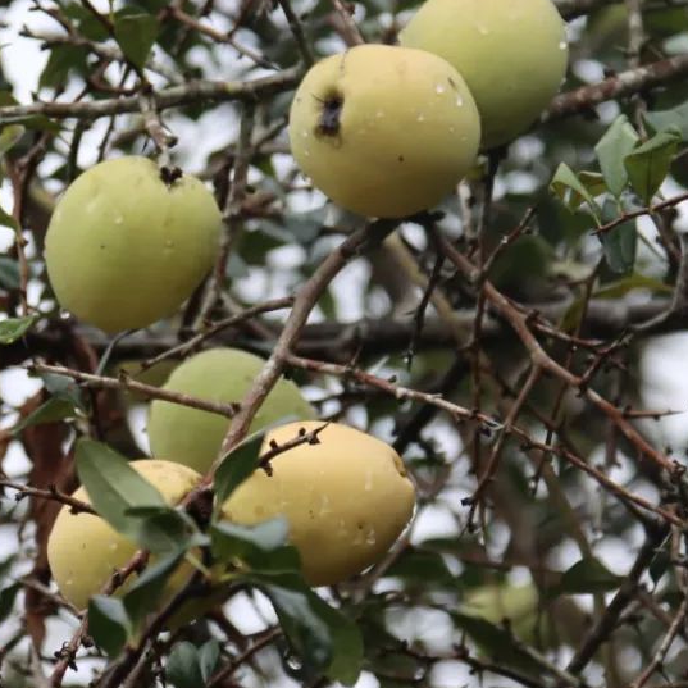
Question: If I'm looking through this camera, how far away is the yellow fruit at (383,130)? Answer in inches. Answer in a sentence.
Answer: In this image, the depth of the yellow fruit at (383,130) is roughly 35.4 inches.

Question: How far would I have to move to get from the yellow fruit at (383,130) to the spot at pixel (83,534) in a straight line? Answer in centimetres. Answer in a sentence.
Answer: A string stretched from the yellow fruit at (383,130) to the spot at pixel (83,534) would measure 20.1 centimetres.

